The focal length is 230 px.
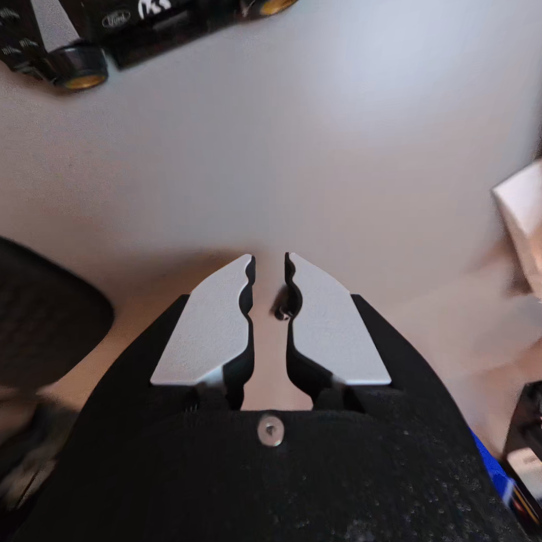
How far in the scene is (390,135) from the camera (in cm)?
13.9

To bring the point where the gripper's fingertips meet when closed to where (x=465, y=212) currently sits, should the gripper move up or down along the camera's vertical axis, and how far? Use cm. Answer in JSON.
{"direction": "up", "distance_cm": 3.6}

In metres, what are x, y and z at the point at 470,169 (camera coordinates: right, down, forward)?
(0.134, -0.068, 0.153)

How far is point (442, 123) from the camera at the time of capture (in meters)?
0.137

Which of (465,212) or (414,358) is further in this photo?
(465,212)

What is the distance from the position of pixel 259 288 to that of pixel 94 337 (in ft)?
0.508

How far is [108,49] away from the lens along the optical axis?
4.25 inches

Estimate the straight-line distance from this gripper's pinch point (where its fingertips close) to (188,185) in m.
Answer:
0.073

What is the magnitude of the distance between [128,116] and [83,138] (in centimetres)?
3.1

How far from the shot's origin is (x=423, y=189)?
0.160 meters

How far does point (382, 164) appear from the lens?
0.149 metres

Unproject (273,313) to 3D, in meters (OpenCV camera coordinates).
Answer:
(0.002, 0.042, 0.224)

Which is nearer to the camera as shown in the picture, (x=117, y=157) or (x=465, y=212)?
(x=117, y=157)

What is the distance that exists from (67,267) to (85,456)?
18.7 centimetres

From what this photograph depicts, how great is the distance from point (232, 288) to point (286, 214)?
88 mm

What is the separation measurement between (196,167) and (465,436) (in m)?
0.167

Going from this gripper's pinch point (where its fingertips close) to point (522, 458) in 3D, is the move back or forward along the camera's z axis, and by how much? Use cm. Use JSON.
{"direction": "forward", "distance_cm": 43.5}

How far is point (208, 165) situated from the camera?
14.5cm

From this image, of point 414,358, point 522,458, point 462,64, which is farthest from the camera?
point 522,458

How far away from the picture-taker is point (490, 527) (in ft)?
0.131

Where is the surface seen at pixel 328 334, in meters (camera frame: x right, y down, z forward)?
(0.019, 0.022, 0.077)

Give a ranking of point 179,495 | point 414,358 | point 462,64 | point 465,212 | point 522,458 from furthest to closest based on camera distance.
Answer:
point 522,458
point 465,212
point 462,64
point 414,358
point 179,495

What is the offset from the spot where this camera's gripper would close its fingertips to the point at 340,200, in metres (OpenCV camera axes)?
(0.050, -0.042, 0.018)

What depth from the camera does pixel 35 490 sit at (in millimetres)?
1874

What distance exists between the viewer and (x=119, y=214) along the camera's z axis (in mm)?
160

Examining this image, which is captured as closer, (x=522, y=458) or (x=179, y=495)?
(x=179, y=495)

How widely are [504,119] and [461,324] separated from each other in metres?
0.198
